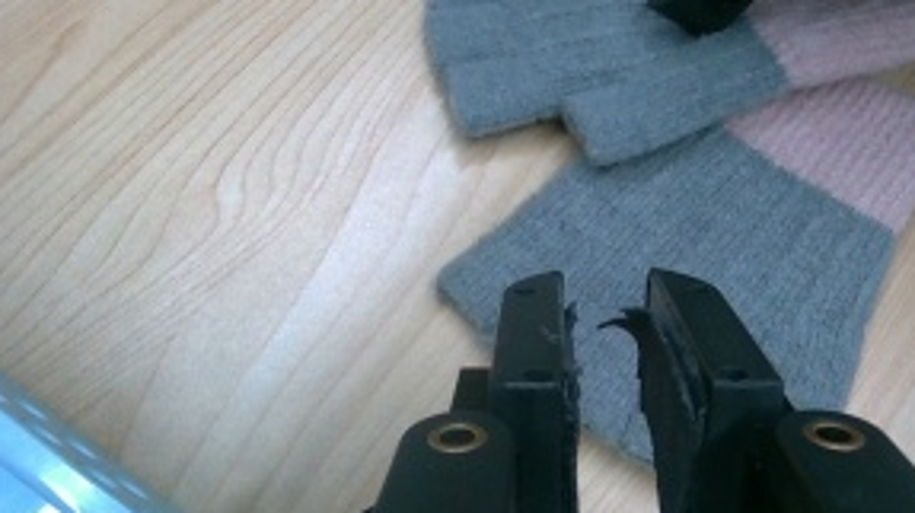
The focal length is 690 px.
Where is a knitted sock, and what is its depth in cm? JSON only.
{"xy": [549, 43], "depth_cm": 22.1}
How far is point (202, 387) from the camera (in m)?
0.183
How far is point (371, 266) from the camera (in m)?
0.200
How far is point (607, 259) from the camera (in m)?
0.206
